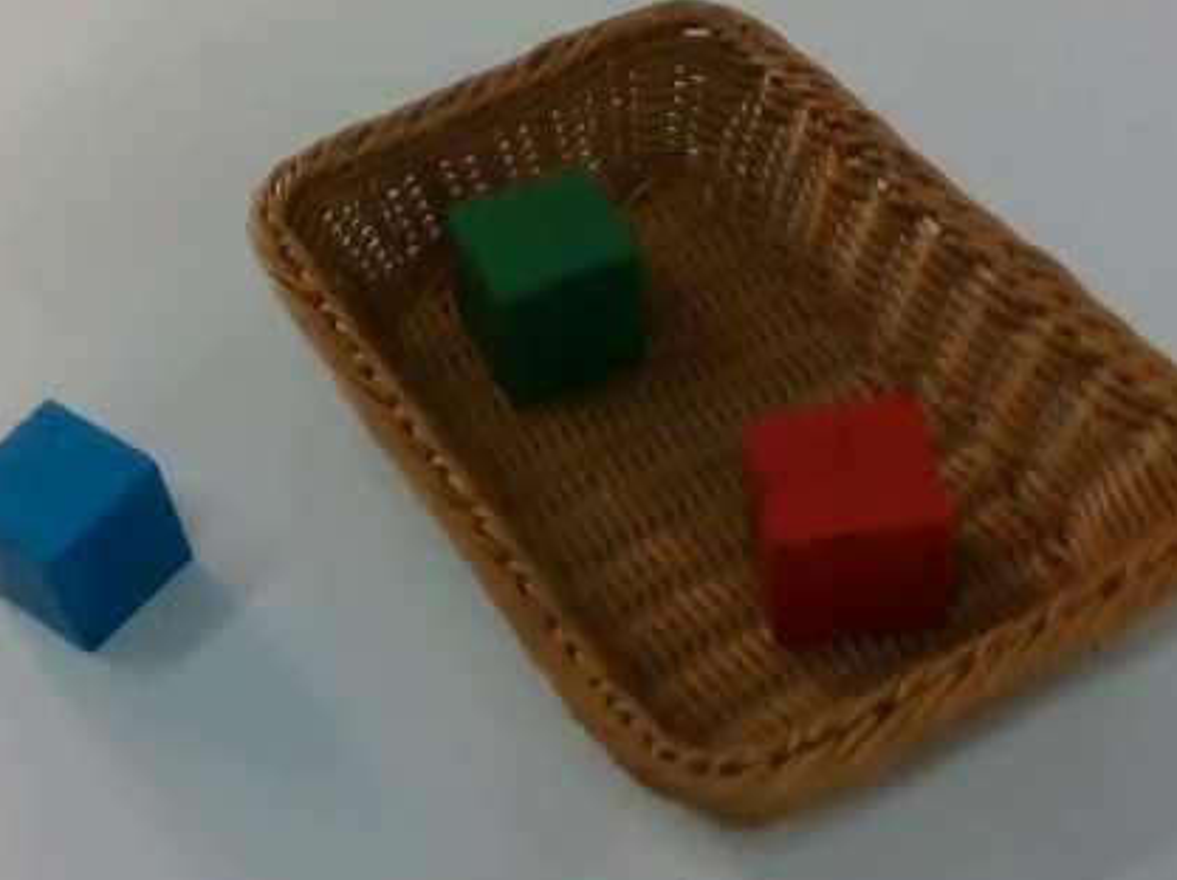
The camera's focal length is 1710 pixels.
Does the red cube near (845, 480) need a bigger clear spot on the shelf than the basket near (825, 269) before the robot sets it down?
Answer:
no
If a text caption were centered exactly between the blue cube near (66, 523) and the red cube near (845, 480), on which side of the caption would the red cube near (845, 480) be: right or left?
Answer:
right
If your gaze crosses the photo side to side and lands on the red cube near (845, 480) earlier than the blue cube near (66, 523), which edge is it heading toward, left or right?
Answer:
left
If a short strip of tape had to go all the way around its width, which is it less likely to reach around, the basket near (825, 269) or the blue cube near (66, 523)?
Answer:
the basket
